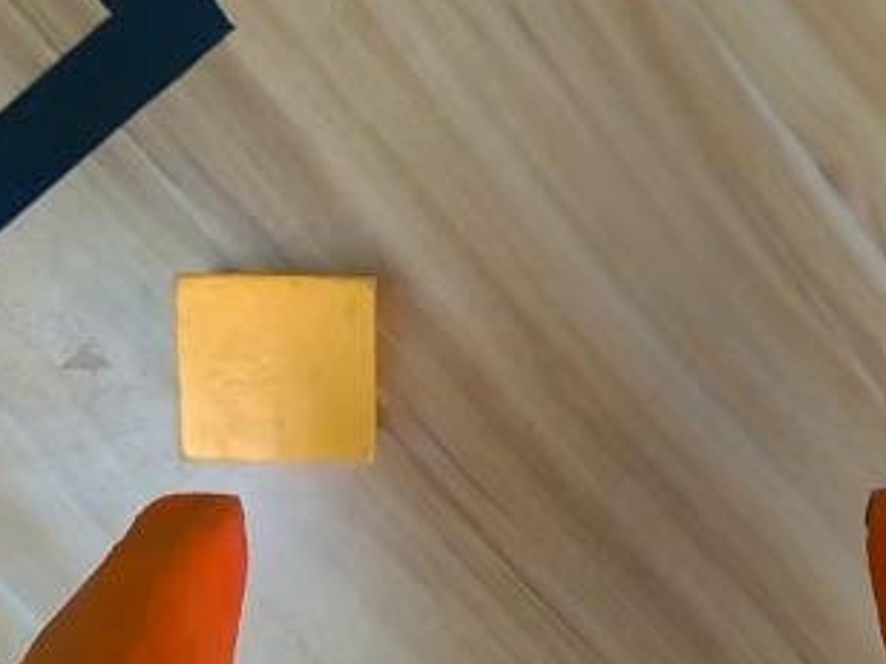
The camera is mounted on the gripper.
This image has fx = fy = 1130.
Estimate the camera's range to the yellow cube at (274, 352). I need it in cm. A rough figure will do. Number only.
24

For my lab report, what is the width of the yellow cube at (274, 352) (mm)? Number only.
42

